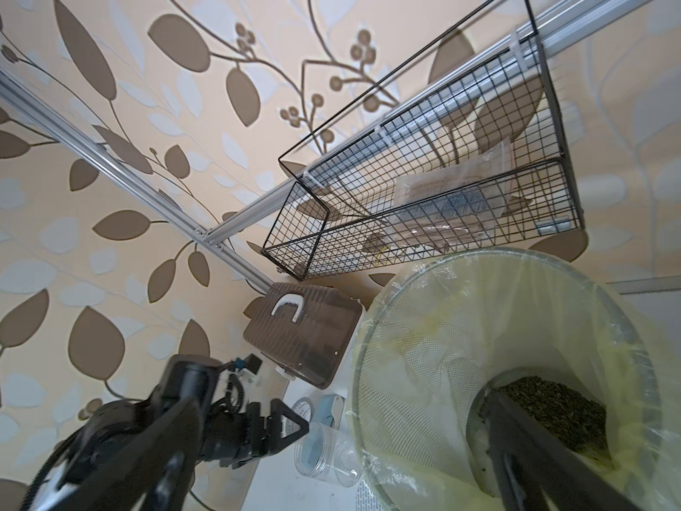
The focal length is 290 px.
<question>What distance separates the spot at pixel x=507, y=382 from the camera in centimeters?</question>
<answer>47.4 centimetres</answer>
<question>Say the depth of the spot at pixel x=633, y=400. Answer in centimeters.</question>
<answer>19.5 centimetres</answer>
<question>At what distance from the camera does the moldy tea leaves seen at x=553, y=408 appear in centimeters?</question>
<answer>41.6 centimetres</answer>
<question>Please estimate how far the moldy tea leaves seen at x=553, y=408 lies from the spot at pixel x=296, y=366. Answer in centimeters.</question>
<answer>43.0 centimetres</answer>
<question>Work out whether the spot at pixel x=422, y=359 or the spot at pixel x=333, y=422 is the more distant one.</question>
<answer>the spot at pixel x=333, y=422</answer>
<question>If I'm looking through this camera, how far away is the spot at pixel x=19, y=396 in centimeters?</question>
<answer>57.6 centimetres</answer>
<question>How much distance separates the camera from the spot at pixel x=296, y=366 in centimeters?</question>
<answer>58.4 centimetres</answer>
